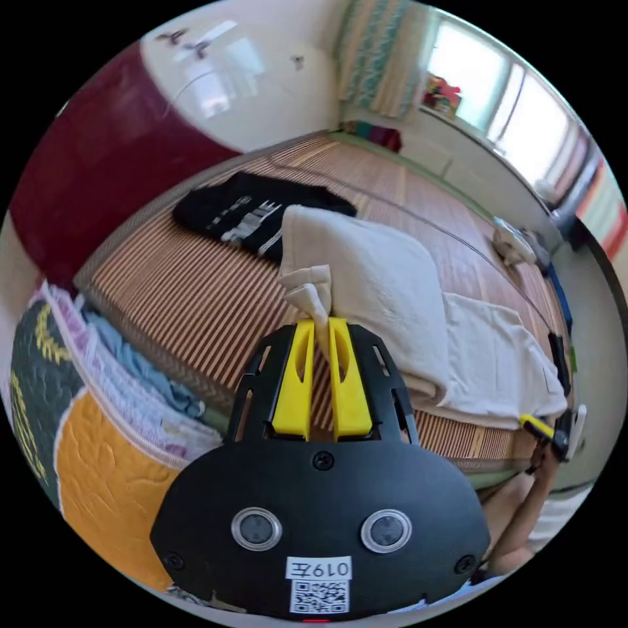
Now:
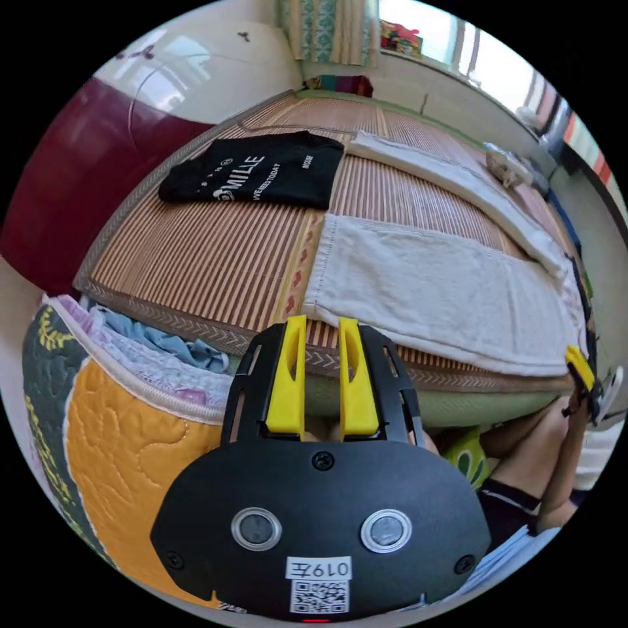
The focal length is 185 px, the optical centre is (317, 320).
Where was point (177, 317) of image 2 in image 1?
[165, 355]
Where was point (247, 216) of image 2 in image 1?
[249, 270]
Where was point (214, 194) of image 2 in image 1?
[223, 237]
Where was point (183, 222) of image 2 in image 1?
[189, 255]
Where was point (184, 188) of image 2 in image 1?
[197, 217]
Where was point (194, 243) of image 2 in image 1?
[194, 284]
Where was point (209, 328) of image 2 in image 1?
[192, 376]
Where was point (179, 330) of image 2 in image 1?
[165, 368]
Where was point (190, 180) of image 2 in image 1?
[205, 210]
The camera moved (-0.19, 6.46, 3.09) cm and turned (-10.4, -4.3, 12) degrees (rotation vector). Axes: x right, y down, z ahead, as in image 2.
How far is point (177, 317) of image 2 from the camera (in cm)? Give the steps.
Same point in image 1: (165, 355)
Lens distortion: too large to triangulate
Depth ~ 23.7 cm
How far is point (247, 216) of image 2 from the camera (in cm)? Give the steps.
Same point in image 1: (249, 270)
Lens distortion: too large to triangulate
Depth ~ 30.5 cm
